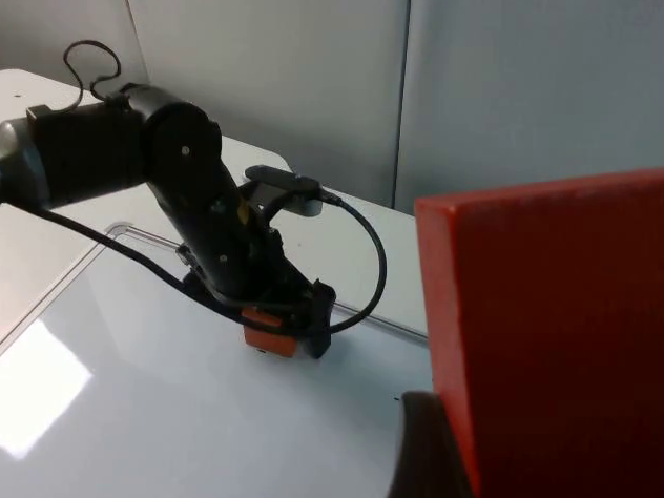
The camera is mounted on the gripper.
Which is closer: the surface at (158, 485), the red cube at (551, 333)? the red cube at (551, 333)
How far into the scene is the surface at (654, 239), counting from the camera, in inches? 3.4in
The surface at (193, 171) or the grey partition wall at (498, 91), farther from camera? the grey partition wall at (498, 91)
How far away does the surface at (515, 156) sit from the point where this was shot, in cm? 69.8cm
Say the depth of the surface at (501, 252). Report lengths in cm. 8.8cm
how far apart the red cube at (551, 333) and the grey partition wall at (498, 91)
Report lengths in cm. 60.9cm
